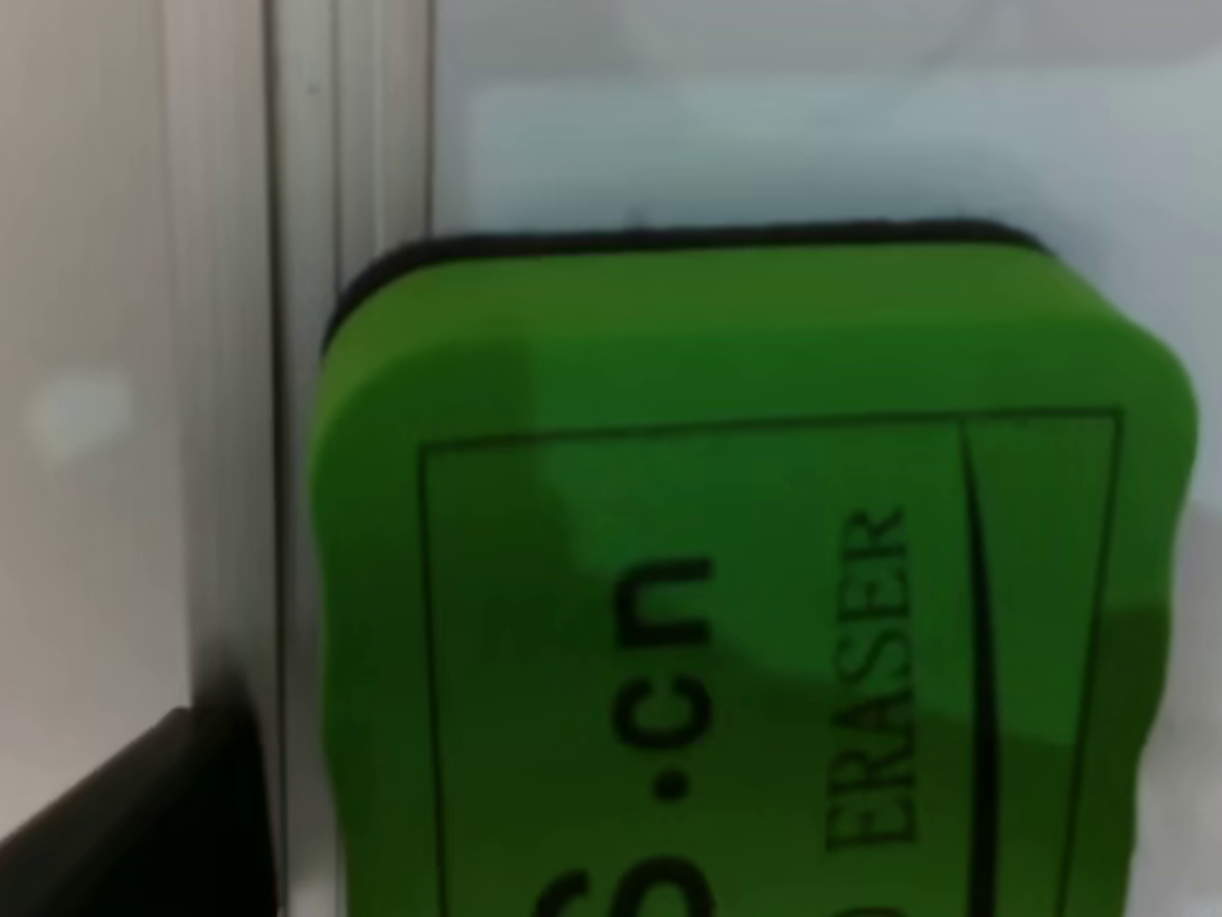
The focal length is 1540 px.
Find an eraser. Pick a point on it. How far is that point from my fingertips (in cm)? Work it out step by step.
Where the fingertips would meet: pixel (760, 764), depth ≈ 12.4 cm
Eraser: pixel (755, 610), depth ≈ 9.5 cm
Forward = object depth − fingertip depth = 9.5 − 12.4 = -2.9 cm
Right of the fingertips ≈ -0.1 cm
Down from the fingertips ≈ -1.6 cm
Distance = √(forward² + right² + down²) = √((-2.9)² + (-0.1)² + (-1.6)²) = 3.3 cm
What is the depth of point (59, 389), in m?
0.107
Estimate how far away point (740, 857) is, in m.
0.102
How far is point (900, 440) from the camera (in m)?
0.092
